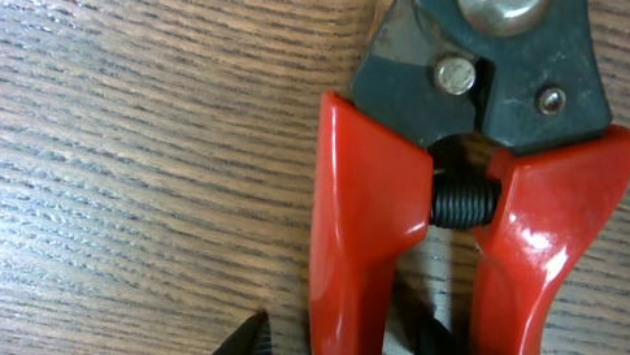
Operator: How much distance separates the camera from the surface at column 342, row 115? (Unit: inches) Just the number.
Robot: 2.5
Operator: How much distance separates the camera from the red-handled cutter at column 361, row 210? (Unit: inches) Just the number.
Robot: 2.6
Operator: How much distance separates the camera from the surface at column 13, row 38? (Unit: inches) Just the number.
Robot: 3.0
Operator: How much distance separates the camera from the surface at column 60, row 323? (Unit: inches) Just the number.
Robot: 3.9
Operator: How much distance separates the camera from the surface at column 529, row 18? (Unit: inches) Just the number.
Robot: 2.2
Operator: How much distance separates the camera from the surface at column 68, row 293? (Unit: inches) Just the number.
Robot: 3.8
